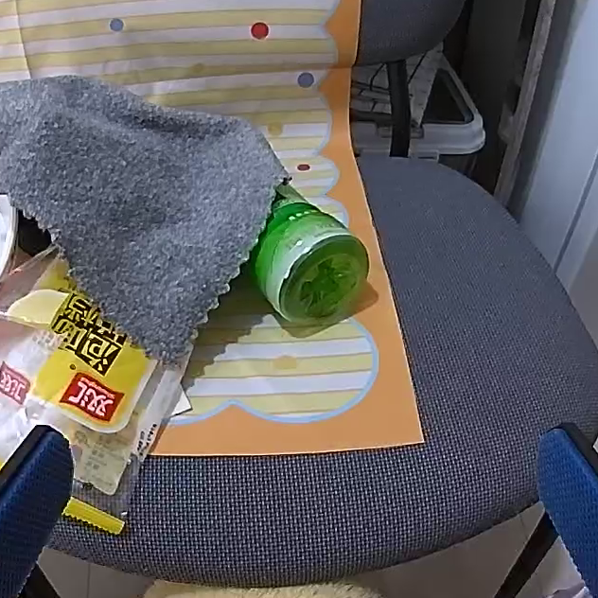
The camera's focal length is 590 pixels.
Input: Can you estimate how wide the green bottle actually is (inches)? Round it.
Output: 3 in, roughly.
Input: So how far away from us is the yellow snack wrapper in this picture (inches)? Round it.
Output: Roughly 12 in from the viewpoint.
